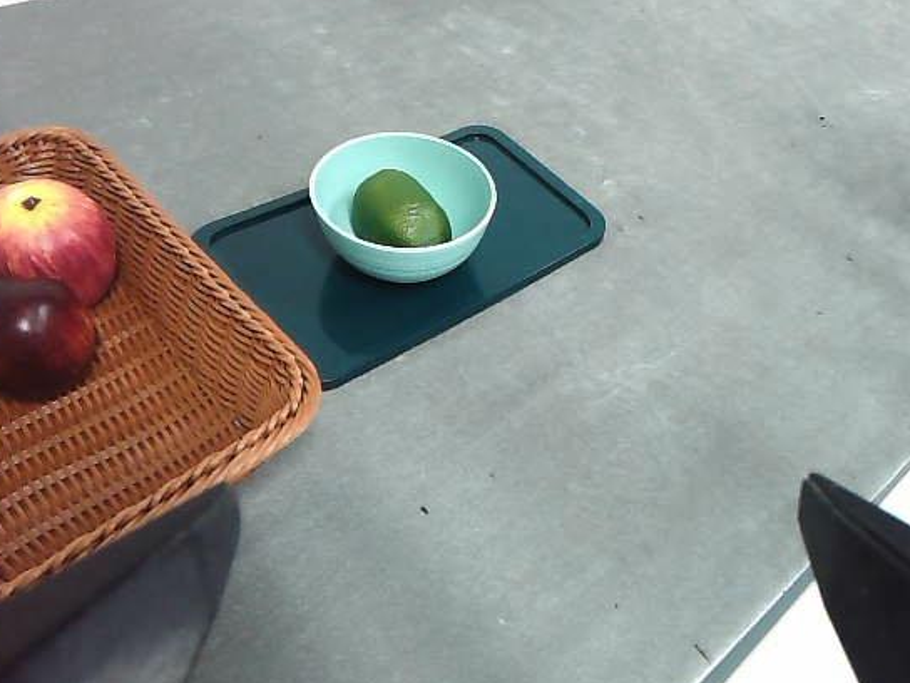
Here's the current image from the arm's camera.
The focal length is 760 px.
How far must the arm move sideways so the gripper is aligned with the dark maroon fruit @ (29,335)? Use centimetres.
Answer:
Left by 24.8cm
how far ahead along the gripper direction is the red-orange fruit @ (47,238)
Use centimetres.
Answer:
Approximately 29.8cm
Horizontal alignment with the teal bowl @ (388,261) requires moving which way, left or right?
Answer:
Left
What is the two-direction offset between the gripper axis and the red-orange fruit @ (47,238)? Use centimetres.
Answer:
Left by 25.9cm, down by 3.4cm
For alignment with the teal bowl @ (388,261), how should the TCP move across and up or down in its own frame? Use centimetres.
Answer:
Left by 8.6cm, down by 6.5cm
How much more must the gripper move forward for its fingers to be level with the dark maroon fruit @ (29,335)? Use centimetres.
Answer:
Approximately 24.9cm
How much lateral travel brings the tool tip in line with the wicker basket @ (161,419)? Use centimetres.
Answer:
Left by 20.0cm
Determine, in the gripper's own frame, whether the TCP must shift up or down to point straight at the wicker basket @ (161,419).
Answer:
Down
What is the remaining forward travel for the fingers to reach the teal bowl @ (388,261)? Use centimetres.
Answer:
Approximately 36.0cm
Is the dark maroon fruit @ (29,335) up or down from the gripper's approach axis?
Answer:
Down
